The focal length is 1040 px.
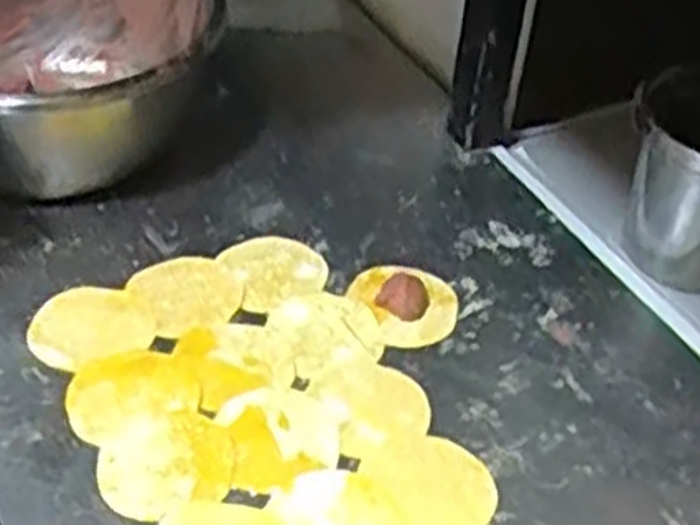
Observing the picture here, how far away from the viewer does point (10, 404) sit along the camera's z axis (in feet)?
2.19

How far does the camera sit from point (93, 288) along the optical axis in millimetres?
748

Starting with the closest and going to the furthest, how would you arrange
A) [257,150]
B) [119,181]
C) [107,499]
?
[107,499] → [119,181] → [257,150]

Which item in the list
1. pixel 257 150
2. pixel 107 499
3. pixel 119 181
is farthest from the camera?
pixel 257 150

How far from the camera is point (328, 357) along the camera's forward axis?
2.376 ft

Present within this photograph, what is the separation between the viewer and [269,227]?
32.65 inches

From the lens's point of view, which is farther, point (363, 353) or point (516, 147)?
point (516, 147)

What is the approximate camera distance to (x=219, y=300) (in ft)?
2.48

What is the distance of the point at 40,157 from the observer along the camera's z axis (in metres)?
0.77

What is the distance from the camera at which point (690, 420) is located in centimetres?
69.7

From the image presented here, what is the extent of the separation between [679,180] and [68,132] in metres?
0.45

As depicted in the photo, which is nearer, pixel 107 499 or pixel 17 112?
pixel 107 499

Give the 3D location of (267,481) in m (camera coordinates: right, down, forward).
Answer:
(-0.050, 0.133, 0.638)

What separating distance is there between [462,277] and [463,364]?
0.286 feet

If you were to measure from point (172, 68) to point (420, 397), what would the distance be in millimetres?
299

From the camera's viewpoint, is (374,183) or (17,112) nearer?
(17,112)

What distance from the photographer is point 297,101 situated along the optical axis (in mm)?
1094

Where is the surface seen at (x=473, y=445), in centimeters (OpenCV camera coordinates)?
(8.0, 11.8, 67.4)

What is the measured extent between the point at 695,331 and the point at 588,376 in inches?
4.09

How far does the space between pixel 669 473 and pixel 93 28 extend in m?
0.64

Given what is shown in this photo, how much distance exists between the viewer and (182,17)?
0.92 m

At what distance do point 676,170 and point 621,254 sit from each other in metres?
0.10

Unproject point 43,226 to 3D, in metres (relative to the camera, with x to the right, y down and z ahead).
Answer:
(-0.237, -0.028, 0.808)
